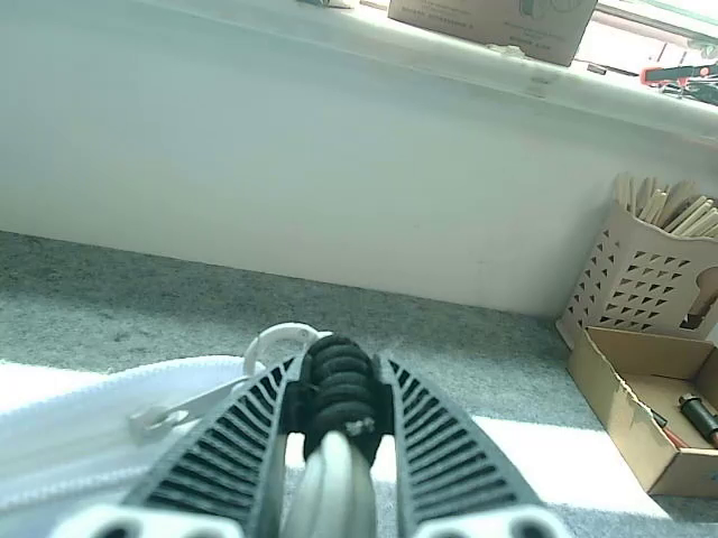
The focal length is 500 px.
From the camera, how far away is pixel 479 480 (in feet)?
0.282

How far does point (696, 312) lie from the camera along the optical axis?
0.517m

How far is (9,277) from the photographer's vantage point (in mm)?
440

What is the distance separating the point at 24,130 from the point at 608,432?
580 mm

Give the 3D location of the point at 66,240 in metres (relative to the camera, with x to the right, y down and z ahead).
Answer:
(-0.305, -0.030, 0.508)

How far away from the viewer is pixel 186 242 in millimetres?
520

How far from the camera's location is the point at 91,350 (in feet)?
1.272

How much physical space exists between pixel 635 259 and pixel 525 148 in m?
0.150

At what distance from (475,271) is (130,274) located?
35.4cm

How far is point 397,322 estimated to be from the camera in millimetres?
516

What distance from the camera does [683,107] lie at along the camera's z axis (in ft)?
1.537

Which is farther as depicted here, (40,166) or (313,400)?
(40,166)

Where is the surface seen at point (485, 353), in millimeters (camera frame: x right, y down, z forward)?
(113, 83, 501)

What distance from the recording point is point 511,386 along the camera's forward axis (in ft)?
1.527

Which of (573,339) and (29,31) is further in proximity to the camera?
(573,339)

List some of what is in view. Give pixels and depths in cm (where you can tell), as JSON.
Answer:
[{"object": "perforated basket", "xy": [628, 286], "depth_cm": 50.2}, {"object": "cardboard box", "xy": [651, 405]}, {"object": "ring", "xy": [282, 337]}, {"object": "pouch", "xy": [67, 416]}]

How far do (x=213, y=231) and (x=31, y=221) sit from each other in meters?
0.172

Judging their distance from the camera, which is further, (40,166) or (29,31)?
(40,166)
